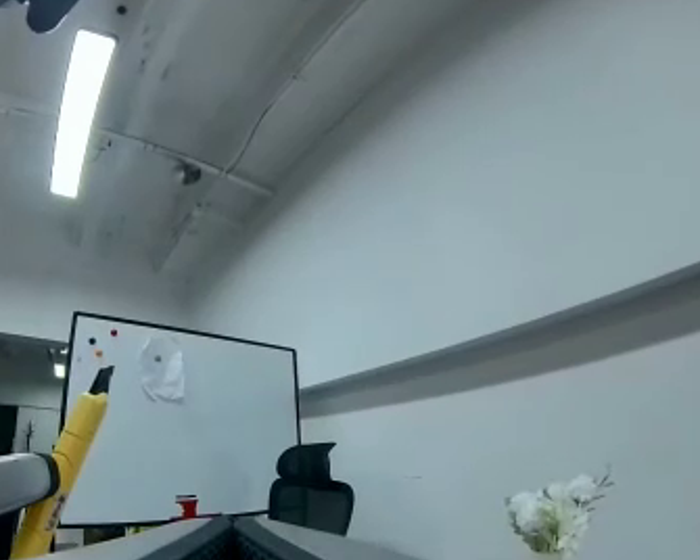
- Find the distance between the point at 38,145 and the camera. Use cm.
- 178.9 cm.
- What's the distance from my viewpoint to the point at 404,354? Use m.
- 1.372 m.
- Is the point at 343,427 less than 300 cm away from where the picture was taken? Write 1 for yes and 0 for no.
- 1
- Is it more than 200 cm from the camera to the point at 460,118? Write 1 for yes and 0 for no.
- 0
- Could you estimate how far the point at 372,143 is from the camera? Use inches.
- 74.5 in.
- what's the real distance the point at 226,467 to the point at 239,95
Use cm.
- 231.8 cm.
